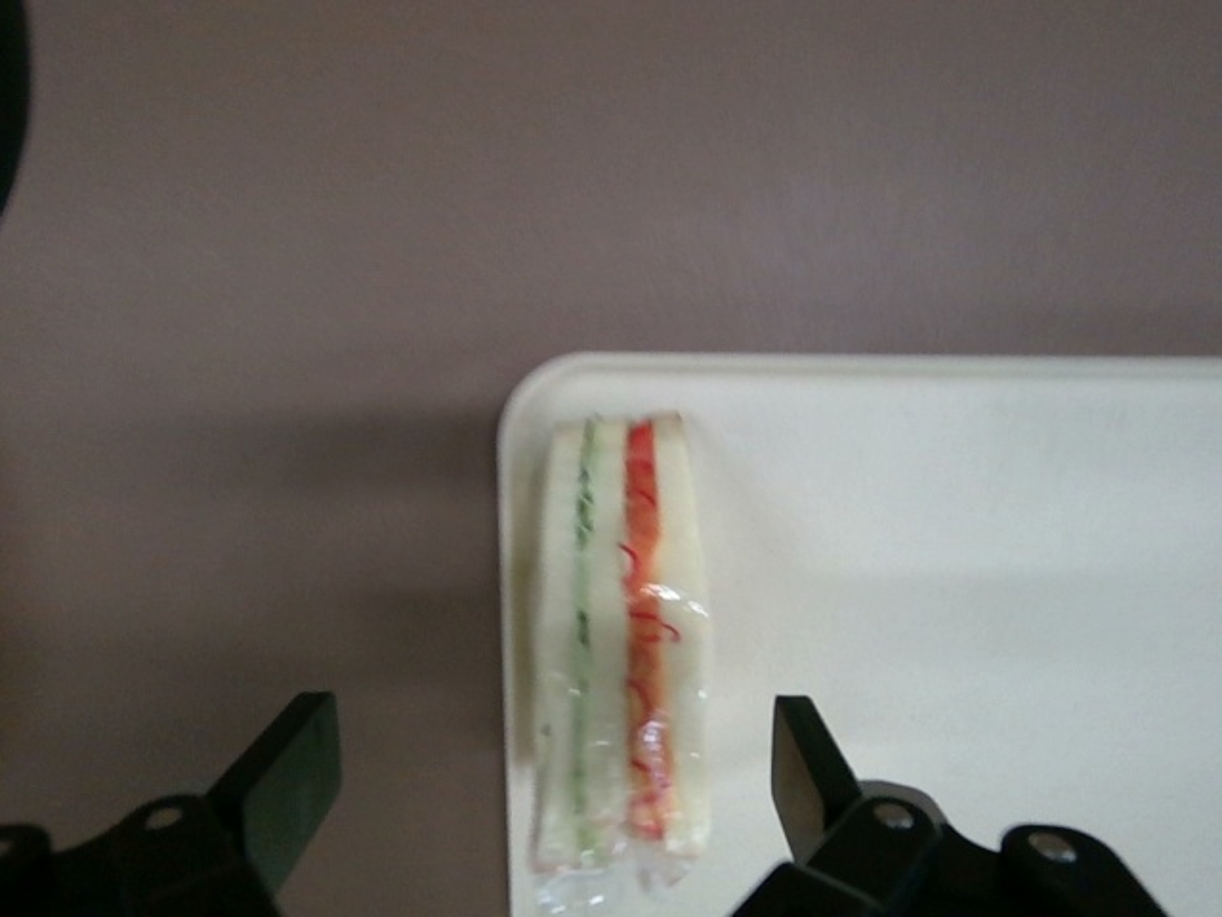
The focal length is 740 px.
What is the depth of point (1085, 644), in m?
0.29
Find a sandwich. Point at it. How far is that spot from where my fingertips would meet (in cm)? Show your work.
Where the fingertips would meet: at (561, 705), depth: about 16.3 cm
Sandwich: at (619, 660), depth: about 21.4 cm
Forward = object depth - fingertip depth = 21.4 - 16.3 = 5.1 cm
Right of the fingertips: about 1.3 cm
Down from the fingertips: about 0.3 cm
Straight-line distance = sqrt(forward^2 + right^2 + down^2) = sqrt(5.1^2 + 1.3^2 + 0.3^2) = 5.3 cm
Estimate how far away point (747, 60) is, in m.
0.26
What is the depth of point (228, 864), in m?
0.09
